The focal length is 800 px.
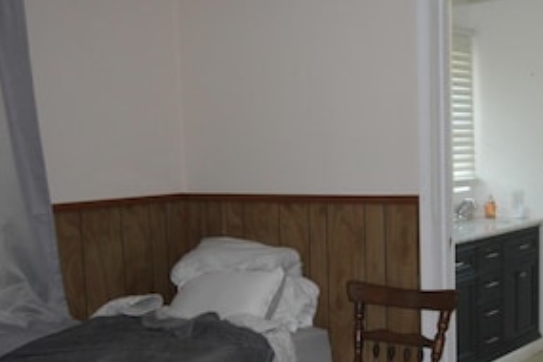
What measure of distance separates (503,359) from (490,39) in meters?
2.24

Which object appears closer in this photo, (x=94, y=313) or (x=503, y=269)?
(x=94, y=313)

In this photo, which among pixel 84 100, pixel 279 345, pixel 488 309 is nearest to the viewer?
pixel 279 345

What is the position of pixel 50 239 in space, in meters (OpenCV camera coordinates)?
(-0.96, 0.26, 3.51)

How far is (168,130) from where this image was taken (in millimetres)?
4281

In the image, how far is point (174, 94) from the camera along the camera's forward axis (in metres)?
4.32

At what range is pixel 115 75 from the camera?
13.2 ft

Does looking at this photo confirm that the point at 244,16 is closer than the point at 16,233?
No

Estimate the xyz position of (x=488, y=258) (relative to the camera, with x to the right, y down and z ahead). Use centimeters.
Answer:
(131, 46, 477)

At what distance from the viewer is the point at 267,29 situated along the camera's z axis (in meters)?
3.94

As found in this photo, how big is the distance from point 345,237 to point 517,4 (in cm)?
277

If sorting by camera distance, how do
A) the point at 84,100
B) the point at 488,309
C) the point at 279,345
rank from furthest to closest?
the point at 488,309 → the point at 84,100 → the point at 279,345

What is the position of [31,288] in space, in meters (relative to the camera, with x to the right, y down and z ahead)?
(-1.02, 0.46, 3.40)

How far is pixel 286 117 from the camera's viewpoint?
389cm

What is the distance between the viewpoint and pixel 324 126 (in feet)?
12.3

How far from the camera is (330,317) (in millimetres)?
3704

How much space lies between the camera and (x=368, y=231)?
3.57m

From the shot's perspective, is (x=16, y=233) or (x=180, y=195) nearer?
(x=16, y=233)

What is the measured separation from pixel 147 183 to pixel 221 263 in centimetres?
68

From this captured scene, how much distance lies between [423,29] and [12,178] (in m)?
1.81

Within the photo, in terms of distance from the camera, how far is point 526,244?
523 centimetres

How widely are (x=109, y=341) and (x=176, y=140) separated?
4.68 feet

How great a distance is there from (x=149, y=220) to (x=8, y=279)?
954mm
